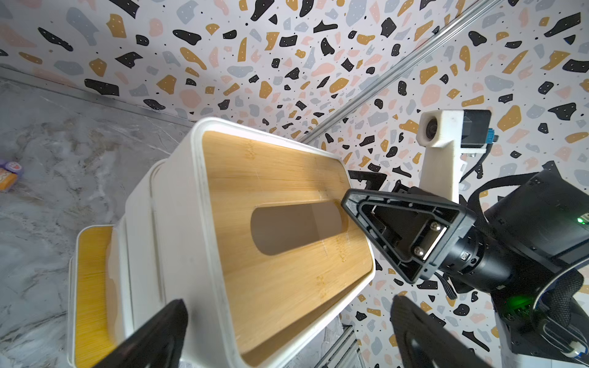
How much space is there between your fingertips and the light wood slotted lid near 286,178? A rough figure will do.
~0.08 m

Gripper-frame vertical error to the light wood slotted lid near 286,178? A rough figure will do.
up: 0.03 m

